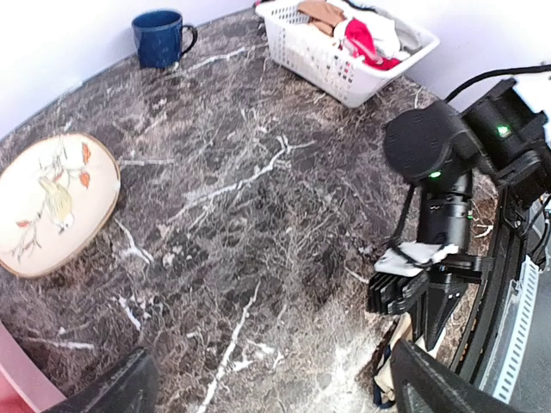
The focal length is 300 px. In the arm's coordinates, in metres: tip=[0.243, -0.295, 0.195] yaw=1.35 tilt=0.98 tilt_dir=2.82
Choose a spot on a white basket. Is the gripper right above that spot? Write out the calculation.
White basket: pixel (339, 73)
Going straight down, the gripper lands at: (243, 369)
Offset right in the image: about 0.124 m
Offset up in the image: about 0.383 m
Image right, in the arm's axes = (cos(yaw), sin(yaw)) = (cos(1.35), sin(1.35)) = (0.219, 0.976)
Image up, in the arm's axes = (-sin(yaw), cos(yaw)) = (-0.976, 0.219)
Move = offset right * image right + offset up * image up = 0.124 * (0.219, 0.976) + 0.383 * (-0.976, 0.219) = (-0.347, 0.205) m
New position = tip + move = (0.243, -0.295) + (-0.347, 0.205) = (-0.104, -0.090) m
Length of the move = sqrt((-0.347)^2 + 0.205^2) = 0.403 m
Lined up (within 0.02 m)? 0.403 >= 0.02, so no
